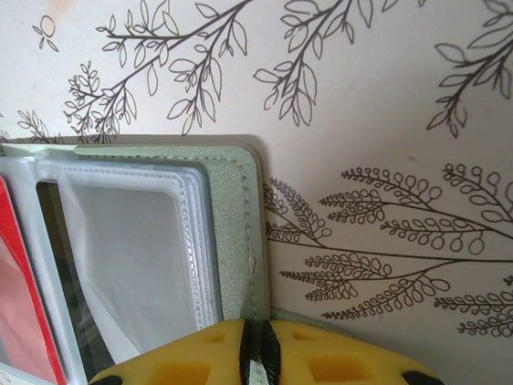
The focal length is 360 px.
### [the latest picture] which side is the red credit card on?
left

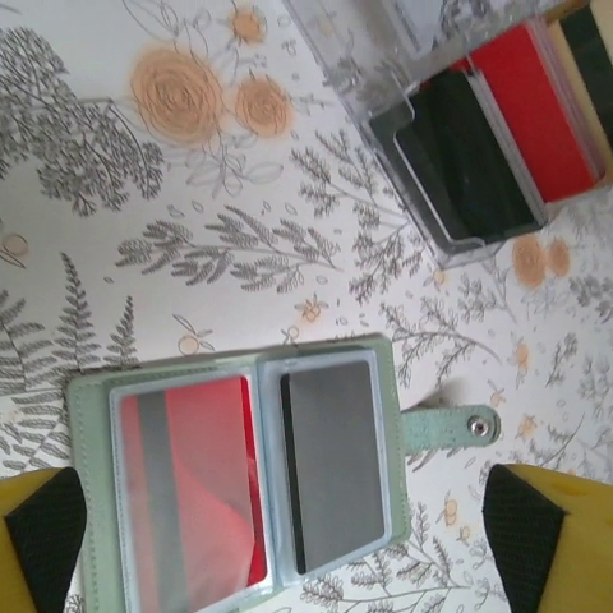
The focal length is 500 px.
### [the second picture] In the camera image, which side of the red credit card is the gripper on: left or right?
right

